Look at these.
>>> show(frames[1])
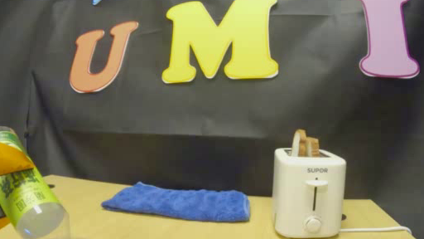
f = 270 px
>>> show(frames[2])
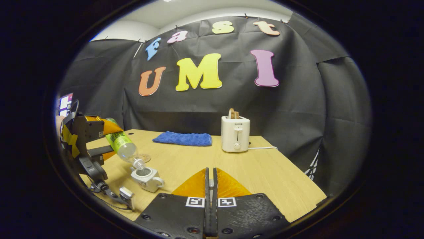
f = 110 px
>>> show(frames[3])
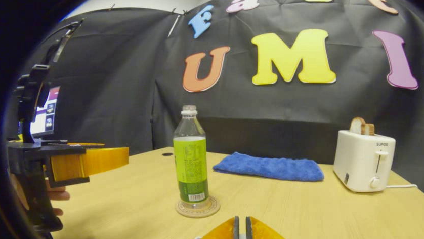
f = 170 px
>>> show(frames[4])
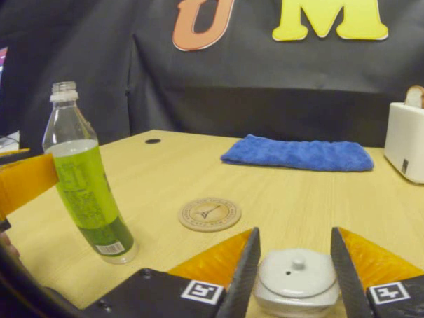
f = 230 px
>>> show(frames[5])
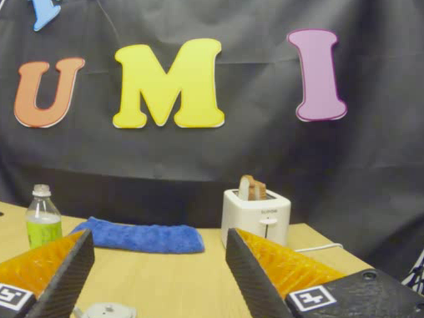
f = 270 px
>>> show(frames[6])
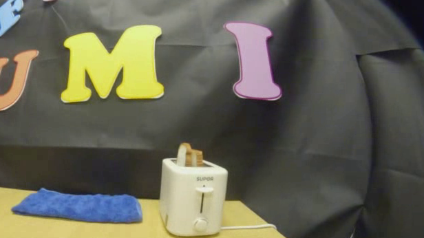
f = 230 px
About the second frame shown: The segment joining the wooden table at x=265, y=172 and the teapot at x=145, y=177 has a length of 34 centimeters.
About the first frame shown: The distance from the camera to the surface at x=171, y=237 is 43 centimeters.
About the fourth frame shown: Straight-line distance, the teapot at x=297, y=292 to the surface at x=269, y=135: 60 centimeters.
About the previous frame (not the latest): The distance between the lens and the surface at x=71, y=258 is 11 centimeters.
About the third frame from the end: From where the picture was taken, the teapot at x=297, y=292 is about 10 centimeters away.
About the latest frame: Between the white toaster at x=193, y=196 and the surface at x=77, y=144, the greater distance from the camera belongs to the surface at x=77, y=144.
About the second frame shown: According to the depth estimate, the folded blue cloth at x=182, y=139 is 58 centimeters from the camera.
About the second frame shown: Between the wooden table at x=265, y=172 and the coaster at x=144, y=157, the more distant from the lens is the coaster.
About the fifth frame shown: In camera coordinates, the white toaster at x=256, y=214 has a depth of 53 centimeters.
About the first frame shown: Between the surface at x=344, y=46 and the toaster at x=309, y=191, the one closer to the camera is the toaster at x=309, y=191.
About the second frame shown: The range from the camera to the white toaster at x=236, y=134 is 43 centimeters.
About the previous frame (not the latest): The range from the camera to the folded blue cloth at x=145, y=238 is 65 centimeters.
